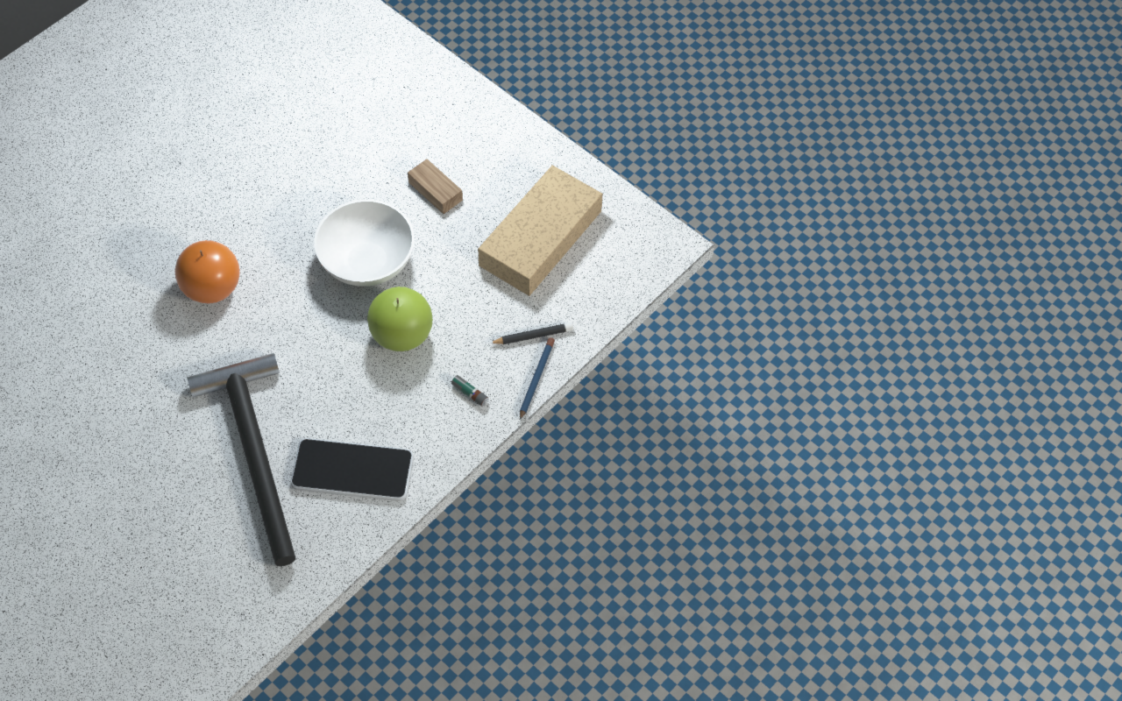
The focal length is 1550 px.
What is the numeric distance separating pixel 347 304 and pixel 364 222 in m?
0.12

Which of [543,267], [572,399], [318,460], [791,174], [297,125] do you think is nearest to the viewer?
[318,460]

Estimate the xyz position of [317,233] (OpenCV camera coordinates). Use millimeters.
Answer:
(-314, -151, 2000)

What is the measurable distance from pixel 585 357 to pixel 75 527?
0.65 m

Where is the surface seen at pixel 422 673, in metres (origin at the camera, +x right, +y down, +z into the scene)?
(-0.218, 0.507, 2.434)

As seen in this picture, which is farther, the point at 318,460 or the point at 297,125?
the point at 297,125

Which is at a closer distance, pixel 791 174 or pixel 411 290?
pixel 411 290

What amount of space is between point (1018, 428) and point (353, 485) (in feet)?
4.34

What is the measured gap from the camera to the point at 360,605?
2490 millimetres

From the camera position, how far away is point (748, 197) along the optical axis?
2.92m

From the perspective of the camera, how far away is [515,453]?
263.5 centimetres

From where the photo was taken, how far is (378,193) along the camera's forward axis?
82.38 inches

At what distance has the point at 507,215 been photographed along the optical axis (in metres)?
2.03

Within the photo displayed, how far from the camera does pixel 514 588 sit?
2.51 m

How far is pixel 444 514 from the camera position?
2574 mm

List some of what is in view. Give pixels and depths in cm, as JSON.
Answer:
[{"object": "phone", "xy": [351, 470], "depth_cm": 187.0}, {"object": "box", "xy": [540, 230], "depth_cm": 201.6}]

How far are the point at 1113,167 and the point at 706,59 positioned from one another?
812 millimetres

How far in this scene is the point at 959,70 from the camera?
10.146 ft
